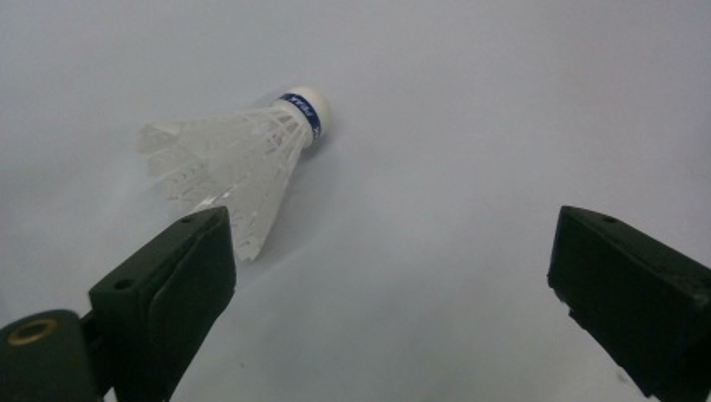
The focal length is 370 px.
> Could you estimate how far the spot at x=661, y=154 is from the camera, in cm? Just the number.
22.8
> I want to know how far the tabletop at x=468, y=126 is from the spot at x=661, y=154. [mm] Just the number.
131
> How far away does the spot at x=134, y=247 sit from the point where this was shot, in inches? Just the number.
6.2
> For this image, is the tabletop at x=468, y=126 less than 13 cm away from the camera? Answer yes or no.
No.
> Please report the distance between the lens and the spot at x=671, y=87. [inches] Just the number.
9.6
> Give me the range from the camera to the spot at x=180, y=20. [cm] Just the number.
19.0
